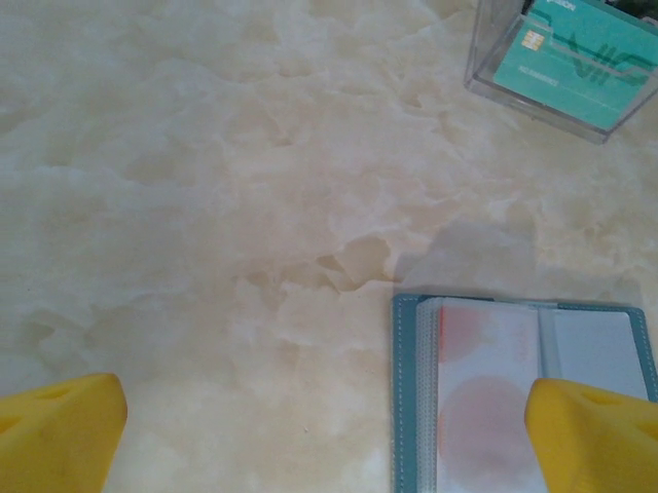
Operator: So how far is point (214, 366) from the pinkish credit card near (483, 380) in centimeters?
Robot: 12.8 cm
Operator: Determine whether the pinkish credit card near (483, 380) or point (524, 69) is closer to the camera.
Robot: the pinkish credit card near (483, 380)
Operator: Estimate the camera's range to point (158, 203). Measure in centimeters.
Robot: 19.7 cm
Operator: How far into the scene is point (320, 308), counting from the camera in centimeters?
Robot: 20.1 cm
